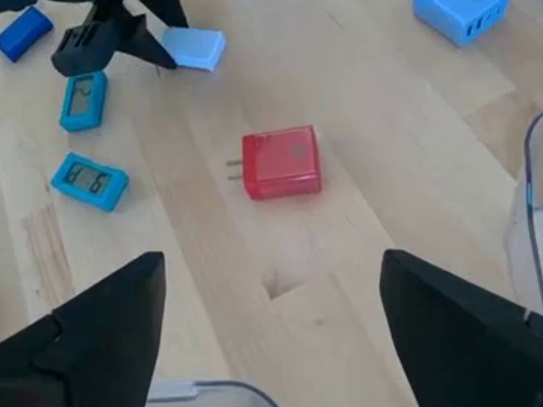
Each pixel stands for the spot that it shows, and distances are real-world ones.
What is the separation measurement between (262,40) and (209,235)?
194 mm

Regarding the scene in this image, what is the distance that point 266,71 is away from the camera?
0.437 m

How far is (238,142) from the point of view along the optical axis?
41.2 centimetres

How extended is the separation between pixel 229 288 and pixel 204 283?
0.020 meters

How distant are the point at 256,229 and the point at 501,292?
0.170 metres

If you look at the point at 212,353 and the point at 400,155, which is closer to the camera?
the point at 212,353

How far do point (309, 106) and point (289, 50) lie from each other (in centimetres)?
6.5

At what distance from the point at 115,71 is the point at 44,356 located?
46.3 centimetres

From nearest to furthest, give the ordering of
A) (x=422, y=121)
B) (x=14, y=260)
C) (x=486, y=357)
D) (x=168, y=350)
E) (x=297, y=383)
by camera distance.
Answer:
(x=486, y=357) < (x=297, y=383) < (x=168, y=350) < (x=422, y=121) < (x=14, y=260)

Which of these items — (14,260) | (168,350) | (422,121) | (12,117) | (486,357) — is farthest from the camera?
(12,117)

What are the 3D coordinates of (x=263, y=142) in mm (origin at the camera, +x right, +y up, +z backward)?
(-7, 46, -374)

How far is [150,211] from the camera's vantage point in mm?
404

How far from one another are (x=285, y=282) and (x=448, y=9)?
0.806 ft

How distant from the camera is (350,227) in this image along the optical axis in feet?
1.187

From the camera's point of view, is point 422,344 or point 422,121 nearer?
point 422,344

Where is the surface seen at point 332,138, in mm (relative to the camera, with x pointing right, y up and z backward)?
(47, 52, -395)

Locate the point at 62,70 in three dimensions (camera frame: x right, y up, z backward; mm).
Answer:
(-164, 105, -371)

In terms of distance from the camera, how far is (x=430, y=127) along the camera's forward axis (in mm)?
380

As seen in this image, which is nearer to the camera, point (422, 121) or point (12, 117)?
point (422, 121)

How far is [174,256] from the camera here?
1.253 feet

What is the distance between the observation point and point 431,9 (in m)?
0.401

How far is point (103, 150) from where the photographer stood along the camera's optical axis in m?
0.441

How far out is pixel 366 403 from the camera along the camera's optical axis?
0.313 m
